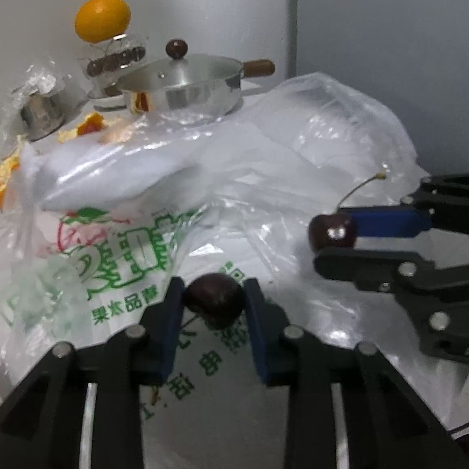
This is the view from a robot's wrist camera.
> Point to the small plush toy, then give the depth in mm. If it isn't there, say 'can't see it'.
can't see it
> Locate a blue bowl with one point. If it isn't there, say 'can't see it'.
can't see it
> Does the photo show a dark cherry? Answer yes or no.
Yes.
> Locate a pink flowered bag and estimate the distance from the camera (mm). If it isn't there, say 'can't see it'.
can't see it
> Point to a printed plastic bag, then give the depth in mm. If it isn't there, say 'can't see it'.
(117,254), 169 mm
